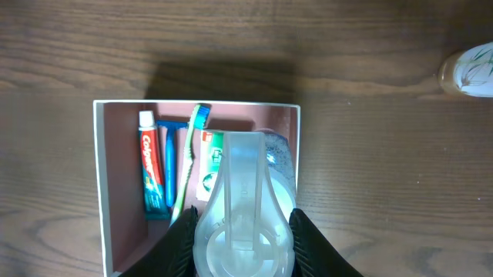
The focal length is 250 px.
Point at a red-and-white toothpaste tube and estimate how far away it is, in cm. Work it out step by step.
Position in the image: (156, 208)
Edge pixels: (147, 111), (158, 218)
Size in the image = √((158 - 147)² + (218 - 111)²) = 108 px
Physical size ≈ 14.3 cm
Depth = focal length × physical size / size in the image = 250 × 14.3 / 108 = 33.1 cm
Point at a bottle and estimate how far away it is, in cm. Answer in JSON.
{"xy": [466, 68], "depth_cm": 23.6}
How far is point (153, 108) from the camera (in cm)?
31.8
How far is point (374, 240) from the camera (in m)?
0.31
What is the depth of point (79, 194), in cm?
35.4
